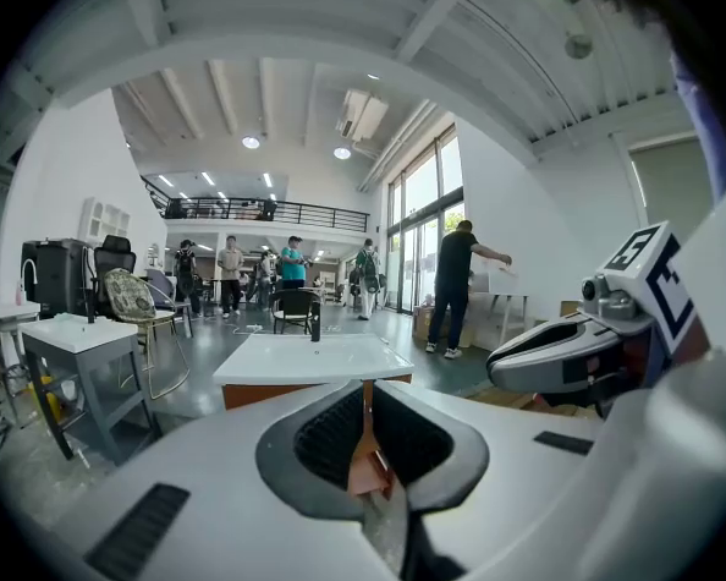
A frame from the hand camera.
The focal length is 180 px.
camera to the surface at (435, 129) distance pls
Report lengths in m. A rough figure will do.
approx. 3.28 meters

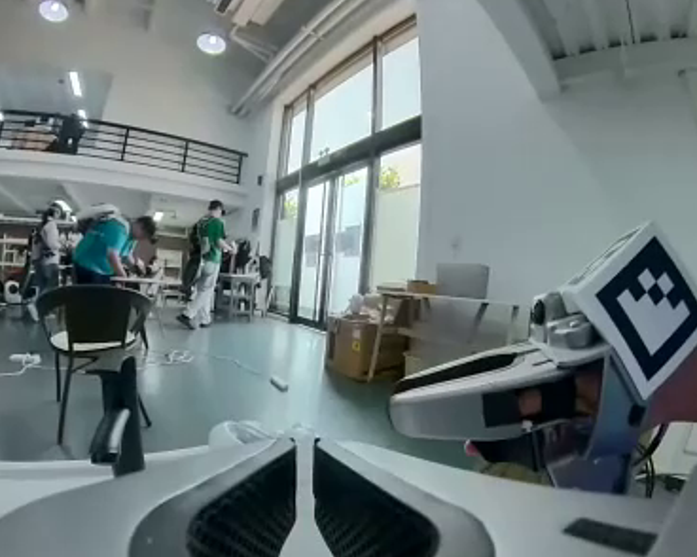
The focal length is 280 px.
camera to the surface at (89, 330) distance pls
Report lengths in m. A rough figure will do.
approx. 0.88 meters

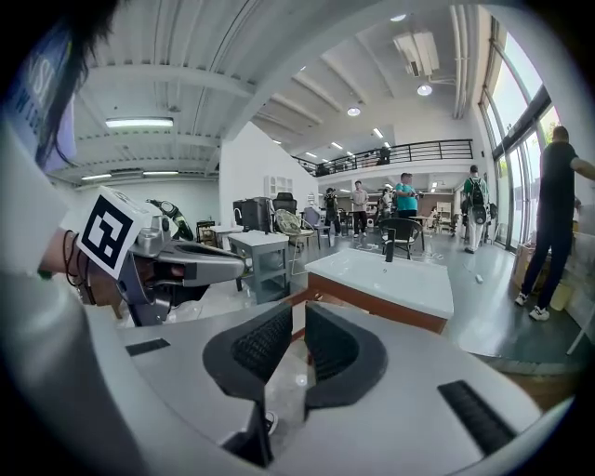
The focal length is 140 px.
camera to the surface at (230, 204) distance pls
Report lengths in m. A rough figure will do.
approx. 2.92 meters

